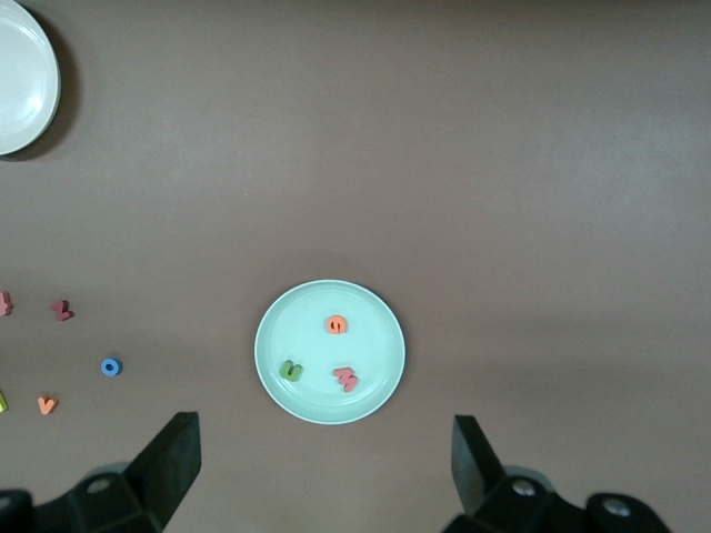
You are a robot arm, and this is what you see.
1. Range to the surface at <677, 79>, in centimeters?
52.8 centimeters
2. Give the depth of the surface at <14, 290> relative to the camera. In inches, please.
23.5 inches
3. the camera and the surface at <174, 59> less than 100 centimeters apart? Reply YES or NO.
YES
